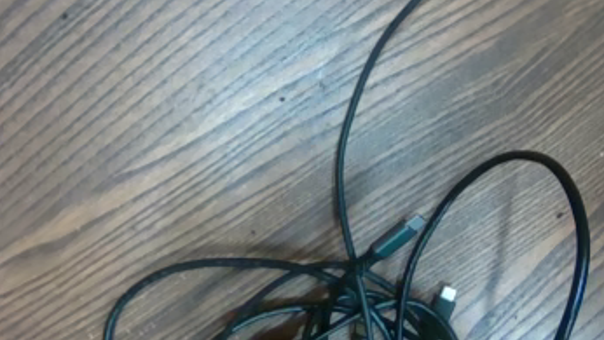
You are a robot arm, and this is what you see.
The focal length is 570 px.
the surface at (245, 224) camera range (metres): 0.312
the surface at (379, 201) camera depth (metres): 0.311
sensor-to-surface at (339, 283) distance (metres): 0.309
